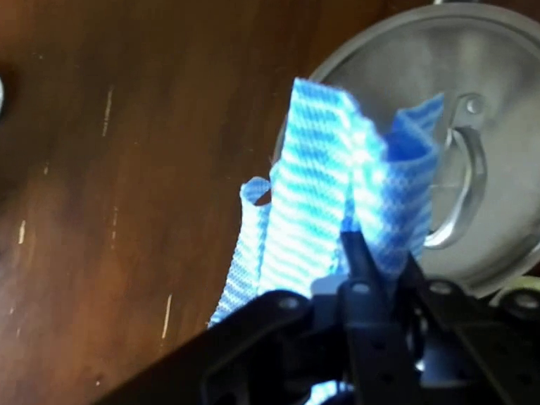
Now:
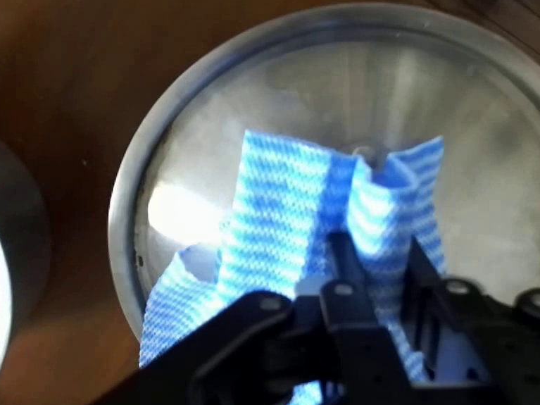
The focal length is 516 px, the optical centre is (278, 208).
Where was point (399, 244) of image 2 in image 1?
moved
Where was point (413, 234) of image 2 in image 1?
moved
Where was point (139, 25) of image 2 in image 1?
out of view
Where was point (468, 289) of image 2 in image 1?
on the gripper
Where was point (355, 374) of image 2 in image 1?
on the gripper
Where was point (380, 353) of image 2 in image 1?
on the gripper
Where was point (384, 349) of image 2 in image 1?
on the gripper
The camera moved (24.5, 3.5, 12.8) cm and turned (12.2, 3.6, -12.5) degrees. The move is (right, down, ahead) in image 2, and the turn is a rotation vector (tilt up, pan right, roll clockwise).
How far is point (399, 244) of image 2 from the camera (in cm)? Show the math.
Same point in image 1: it moved, so can't triangulate
Depth by eye ~ 14.7 cm
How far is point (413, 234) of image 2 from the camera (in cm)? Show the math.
Same point in image 1: it moved, so can't triangulate
Depth by eye ~ 15.4 cm
